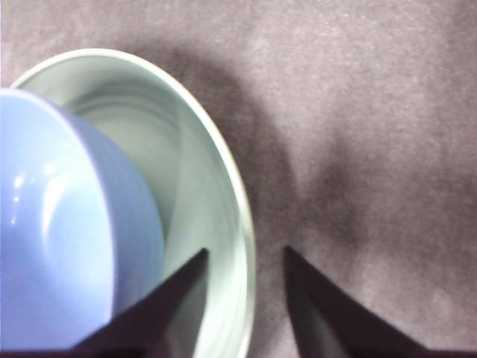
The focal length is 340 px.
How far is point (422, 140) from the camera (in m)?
0.124
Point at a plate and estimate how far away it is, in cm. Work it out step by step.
Pixel: (202, 186)
Opposite edges: (77, 50), (253, 321)
Size in the image = √((253 - 77)² + (321 - 50)²) = 323 px
True size ≈ 14.8 cm
Depth = focal length × true size / size in the image = 340 × 14.8 / 323 = 15.6 cm
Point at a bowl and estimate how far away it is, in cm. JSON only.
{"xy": [60, 246], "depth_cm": 17.7}
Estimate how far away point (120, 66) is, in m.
0.158
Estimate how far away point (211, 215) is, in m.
0.150
